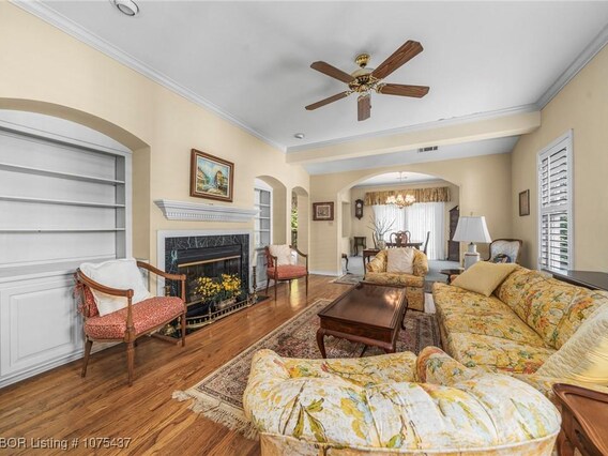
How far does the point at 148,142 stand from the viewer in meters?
2.54

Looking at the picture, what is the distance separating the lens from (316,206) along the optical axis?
598 centimetres

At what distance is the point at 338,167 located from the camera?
18.3 ft

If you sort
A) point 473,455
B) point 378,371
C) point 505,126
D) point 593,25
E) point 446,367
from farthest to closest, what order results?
point 505,126 → point 593,25 → point 378,371 → point 446,367 → point 473,455

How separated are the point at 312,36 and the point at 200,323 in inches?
118

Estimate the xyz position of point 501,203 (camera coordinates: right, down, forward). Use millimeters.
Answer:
(3629, -439, 4487)

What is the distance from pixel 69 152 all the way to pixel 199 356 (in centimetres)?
223

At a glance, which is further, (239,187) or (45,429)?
(239,187)

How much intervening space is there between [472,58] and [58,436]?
13.3 feet

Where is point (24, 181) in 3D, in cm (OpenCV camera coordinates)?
(-232, -39, 209)

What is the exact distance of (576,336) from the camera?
3.42 ft

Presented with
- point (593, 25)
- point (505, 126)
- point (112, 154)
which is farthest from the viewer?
point (505, 126)

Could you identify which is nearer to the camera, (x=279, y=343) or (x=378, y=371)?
(x=378, y=371)

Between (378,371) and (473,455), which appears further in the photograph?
(378,371)

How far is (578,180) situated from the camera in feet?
7.91

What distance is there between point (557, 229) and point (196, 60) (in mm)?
4376

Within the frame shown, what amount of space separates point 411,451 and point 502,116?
166 inches

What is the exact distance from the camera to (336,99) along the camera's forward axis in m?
2.46

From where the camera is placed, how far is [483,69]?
2.40 m

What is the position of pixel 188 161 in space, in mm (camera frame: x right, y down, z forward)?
(-1369, -797, 2974)

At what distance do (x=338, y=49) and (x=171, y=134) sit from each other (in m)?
1.95

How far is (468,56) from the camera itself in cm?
223

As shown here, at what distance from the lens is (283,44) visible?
211cm
